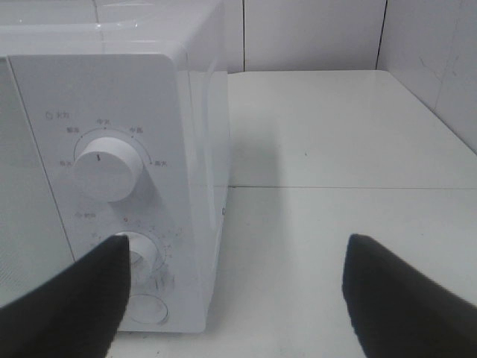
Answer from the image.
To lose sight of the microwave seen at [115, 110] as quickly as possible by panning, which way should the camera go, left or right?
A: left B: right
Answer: B: right
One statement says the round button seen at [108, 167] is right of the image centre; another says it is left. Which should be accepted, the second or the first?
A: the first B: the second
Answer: B: the second
